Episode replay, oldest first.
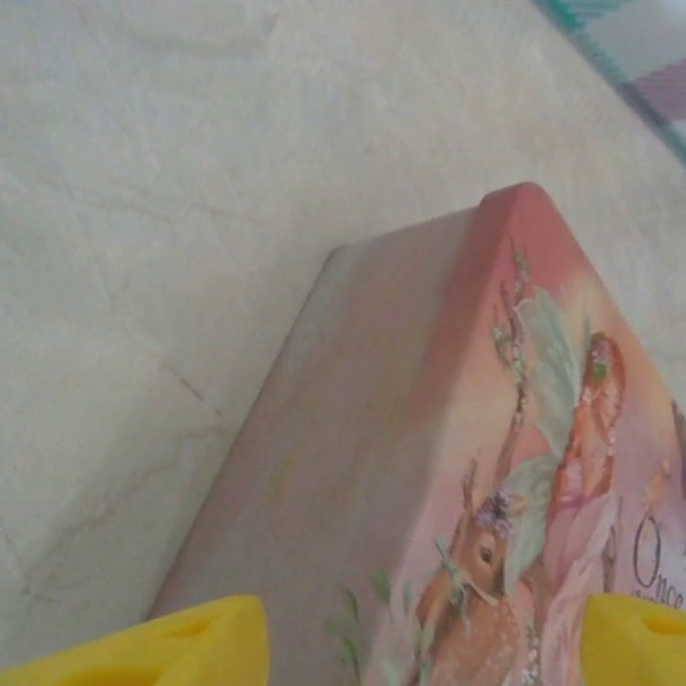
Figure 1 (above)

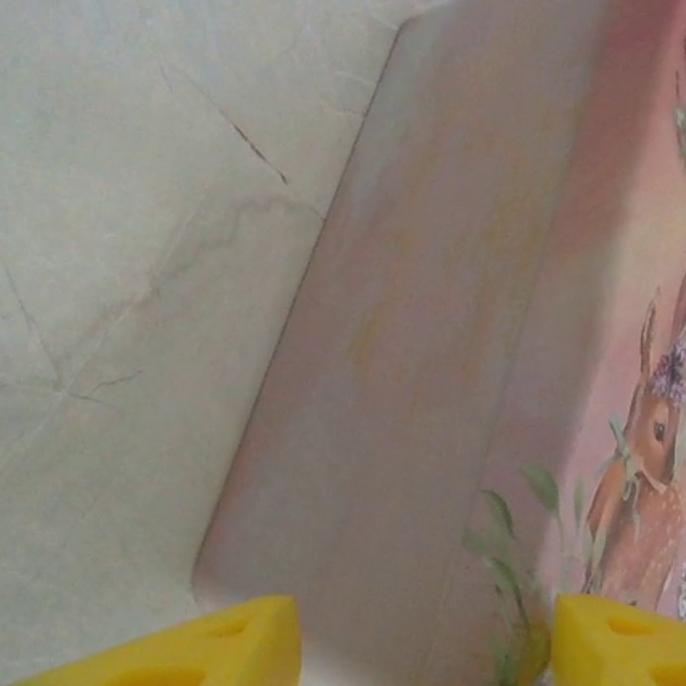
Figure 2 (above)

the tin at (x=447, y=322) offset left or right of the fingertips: 0.5cm right
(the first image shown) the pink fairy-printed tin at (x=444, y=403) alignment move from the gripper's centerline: 0.6cm right and 0.2cm up
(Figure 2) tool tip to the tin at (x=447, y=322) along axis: 4.6cm
